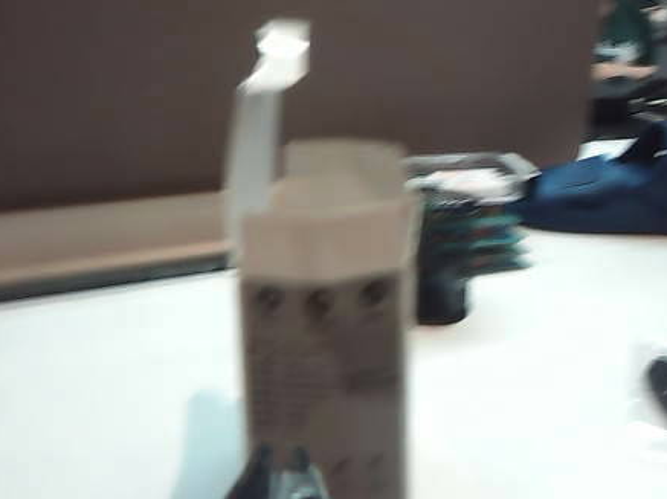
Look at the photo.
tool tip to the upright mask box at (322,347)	21.2 centimeters.
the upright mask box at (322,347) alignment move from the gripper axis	0.3 centimeters to the left; 12.7 centimeters down.
